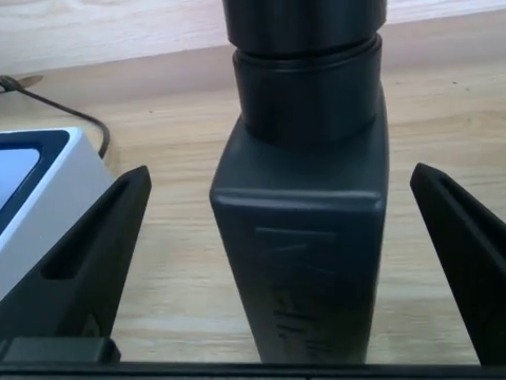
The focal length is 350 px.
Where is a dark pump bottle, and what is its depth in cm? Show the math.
Position in the image: (299, 189)
Endpoints: (213, 181), (387, 181)
Size in pixels = 387 - 213 = 174 px
Actual size: about 3.2 cm
Depth = focal length * actual size / size in pixels = 350 * 3.2 / 174 = 6.4 cm
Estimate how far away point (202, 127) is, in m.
0.295
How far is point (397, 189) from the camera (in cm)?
20.5
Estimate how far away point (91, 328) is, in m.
0.076
